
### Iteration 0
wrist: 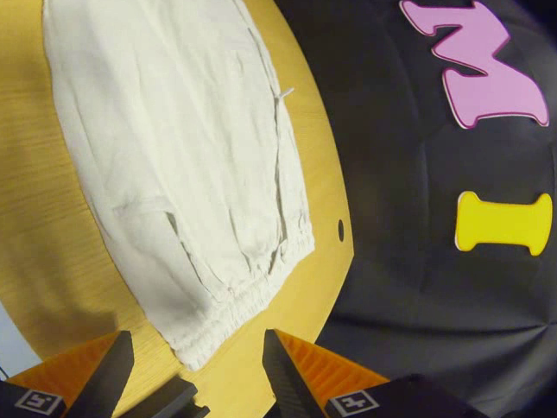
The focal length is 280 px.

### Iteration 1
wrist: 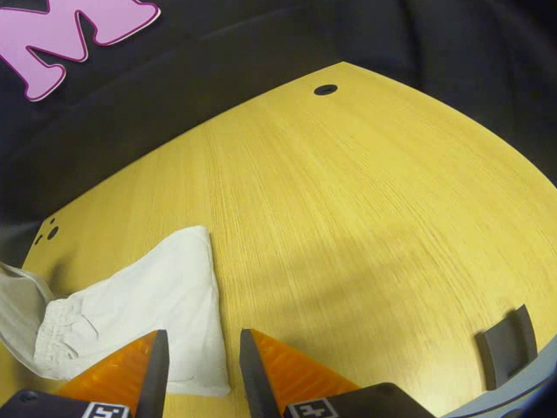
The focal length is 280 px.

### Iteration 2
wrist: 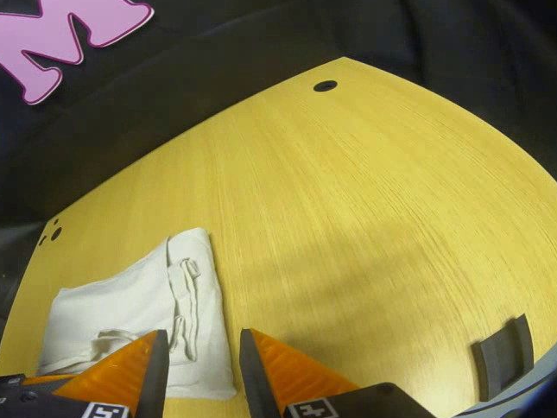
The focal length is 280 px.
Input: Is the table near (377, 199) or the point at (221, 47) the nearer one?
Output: table near (377, 199)
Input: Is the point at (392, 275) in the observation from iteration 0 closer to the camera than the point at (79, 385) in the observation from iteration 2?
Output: no
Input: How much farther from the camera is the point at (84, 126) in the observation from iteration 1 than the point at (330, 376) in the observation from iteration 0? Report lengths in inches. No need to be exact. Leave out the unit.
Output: 17
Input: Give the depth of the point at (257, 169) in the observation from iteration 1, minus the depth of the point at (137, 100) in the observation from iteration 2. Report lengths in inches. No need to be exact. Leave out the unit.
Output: -3
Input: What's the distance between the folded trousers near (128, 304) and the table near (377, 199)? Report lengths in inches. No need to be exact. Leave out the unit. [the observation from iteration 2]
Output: 14
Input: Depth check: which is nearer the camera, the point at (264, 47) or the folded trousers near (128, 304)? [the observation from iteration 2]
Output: folded trousers near (128, 304)
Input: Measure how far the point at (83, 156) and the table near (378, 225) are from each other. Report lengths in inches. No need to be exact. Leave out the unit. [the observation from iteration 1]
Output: 28
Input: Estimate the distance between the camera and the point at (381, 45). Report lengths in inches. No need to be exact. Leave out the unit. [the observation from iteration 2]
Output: 24
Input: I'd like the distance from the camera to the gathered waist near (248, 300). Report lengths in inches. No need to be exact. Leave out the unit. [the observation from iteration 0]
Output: 9
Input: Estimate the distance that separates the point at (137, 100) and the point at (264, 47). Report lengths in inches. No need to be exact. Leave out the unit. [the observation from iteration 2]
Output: 13
